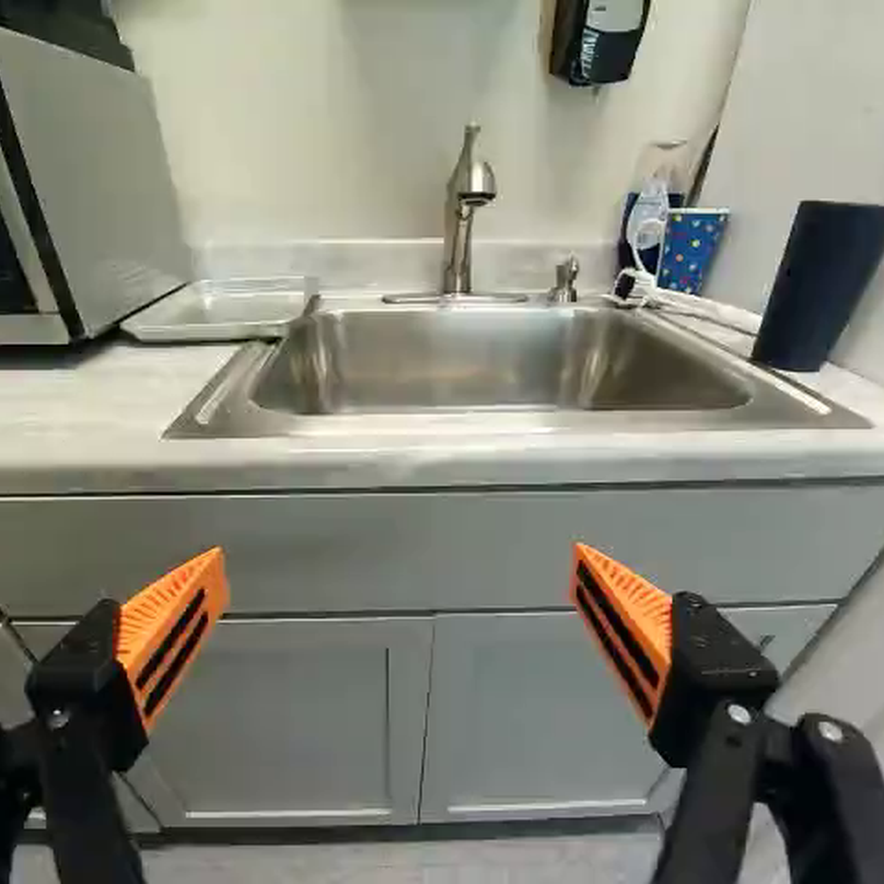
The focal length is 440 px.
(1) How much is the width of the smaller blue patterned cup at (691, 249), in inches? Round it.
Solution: 3 in
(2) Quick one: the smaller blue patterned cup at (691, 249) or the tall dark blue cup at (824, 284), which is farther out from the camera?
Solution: the smaller blue patterned cup
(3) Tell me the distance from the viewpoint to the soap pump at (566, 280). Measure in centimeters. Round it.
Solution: 77 cm
